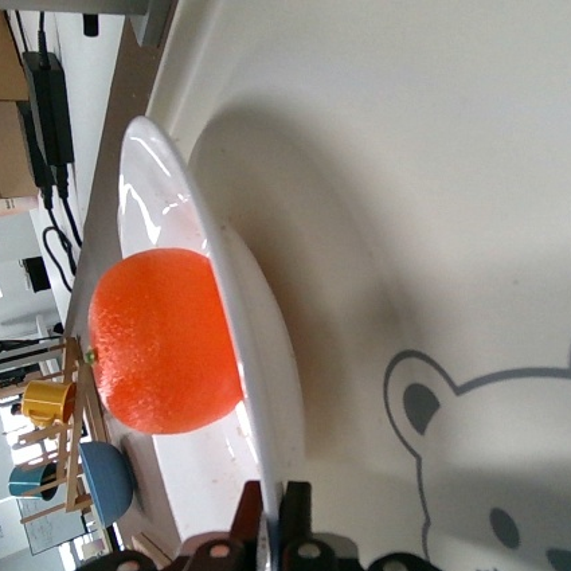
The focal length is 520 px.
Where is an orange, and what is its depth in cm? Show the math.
Pixel: (167, 379)
Edges: (139, 253), (179, 432)
Apparent size = sqrt((179 - 139)^2 + (432 - 253)^2) = 183 px
Real size: about 6.9 cm
Depth = focal length * real size / apparent size = 520 * 6.9 / 183 = 19.6 cm
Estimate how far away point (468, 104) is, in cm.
11.6
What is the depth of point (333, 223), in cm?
17.1
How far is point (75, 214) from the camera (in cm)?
65.7
